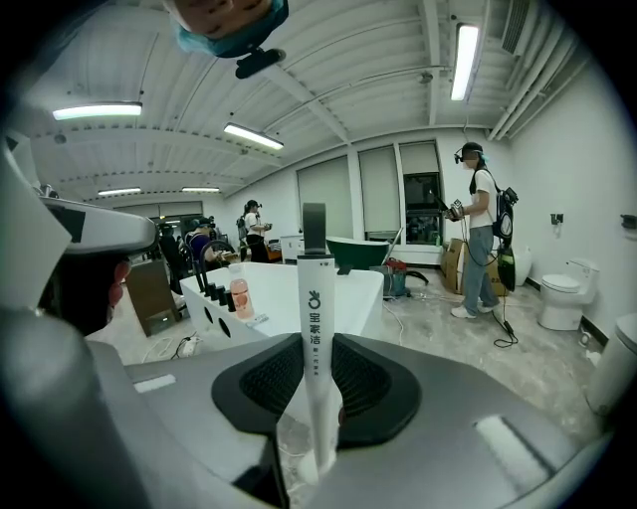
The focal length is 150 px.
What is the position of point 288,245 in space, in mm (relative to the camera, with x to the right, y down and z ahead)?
(-758, -304, 3632)

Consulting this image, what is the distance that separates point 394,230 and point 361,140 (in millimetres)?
2051

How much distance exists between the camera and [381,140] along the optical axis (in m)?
2.468

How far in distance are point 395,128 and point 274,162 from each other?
2.832 meters

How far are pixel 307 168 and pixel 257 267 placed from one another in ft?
10.801

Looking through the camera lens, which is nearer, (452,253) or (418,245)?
(452,253)

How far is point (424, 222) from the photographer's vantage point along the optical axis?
99.32 inches

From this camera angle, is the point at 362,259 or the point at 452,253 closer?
the point at 452,253

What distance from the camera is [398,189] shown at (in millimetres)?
2612

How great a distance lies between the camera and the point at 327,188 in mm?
3375

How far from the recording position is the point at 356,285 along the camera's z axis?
2.455 ft

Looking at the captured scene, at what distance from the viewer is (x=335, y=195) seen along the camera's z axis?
3311 millimetres

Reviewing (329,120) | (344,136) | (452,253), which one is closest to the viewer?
(452,253)

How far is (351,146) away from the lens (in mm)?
2794

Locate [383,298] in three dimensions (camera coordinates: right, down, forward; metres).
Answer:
(0.725, 0.464, 1.570)

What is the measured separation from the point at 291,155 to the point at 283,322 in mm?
4052

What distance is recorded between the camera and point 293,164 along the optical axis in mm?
3629

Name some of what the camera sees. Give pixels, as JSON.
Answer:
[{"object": "white stick handle", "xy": [313, 327]}]
